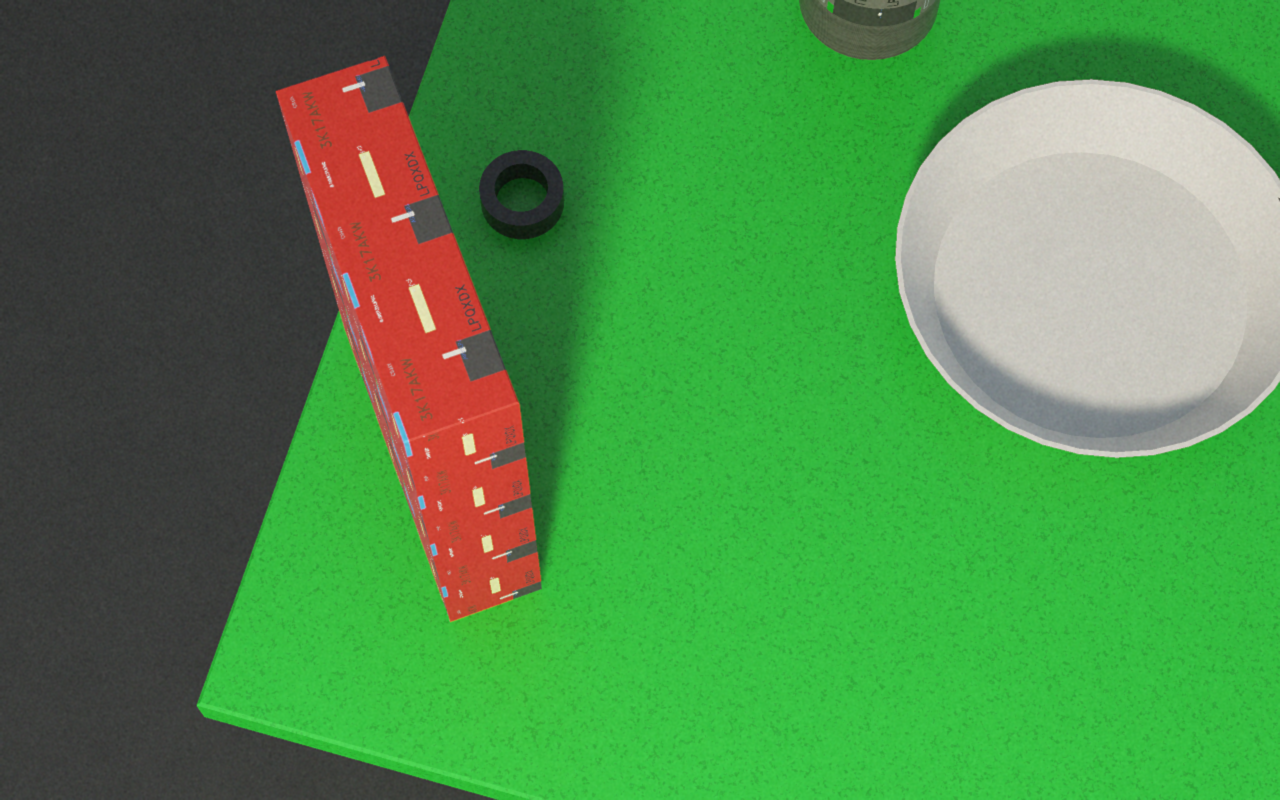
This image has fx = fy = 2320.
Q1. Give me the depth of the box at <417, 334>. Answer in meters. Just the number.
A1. 1.06

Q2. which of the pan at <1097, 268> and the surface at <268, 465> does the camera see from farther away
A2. surface at <268, 465>

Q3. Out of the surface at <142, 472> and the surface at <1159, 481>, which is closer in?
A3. surface at <1159, 481>

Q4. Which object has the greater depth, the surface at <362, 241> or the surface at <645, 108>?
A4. surface at <645, 108>

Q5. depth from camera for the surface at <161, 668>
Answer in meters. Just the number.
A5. 2.20

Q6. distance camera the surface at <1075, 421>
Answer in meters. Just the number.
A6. 1.35

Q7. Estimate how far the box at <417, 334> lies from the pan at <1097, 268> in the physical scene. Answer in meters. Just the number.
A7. 0.50

